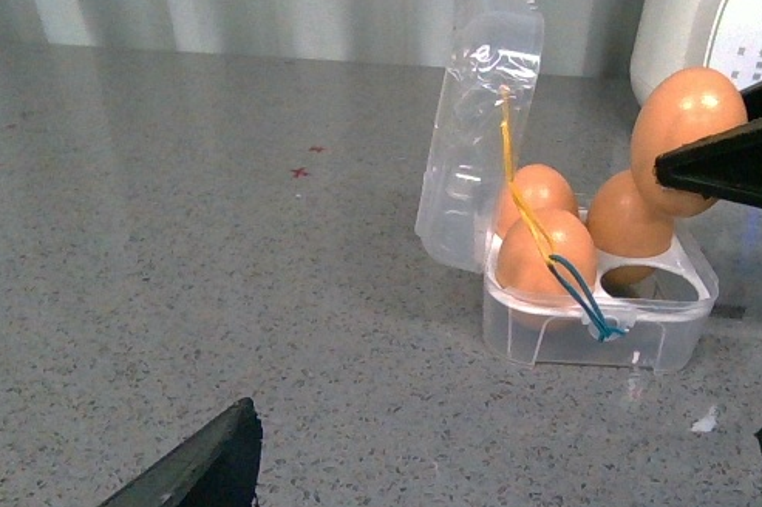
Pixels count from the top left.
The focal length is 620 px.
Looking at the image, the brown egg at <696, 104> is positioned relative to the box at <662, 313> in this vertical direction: up.
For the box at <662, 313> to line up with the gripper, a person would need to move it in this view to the left.
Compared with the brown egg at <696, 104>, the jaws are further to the left in the image.
